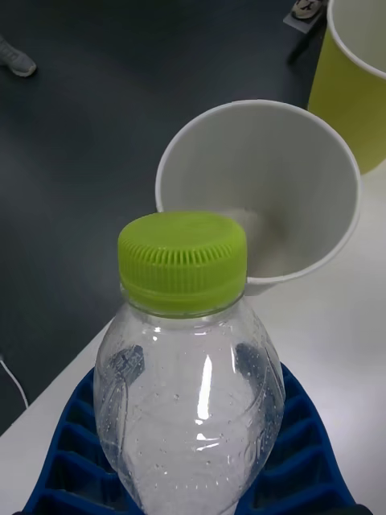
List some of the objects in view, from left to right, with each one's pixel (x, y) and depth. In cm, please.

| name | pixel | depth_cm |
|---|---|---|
| grey shoe | [18, 62] | 152.3 |
| white paper cup | [292, 183] | 43.5 |
| yellow-green paper cup | [348, 92] | 39.8 |

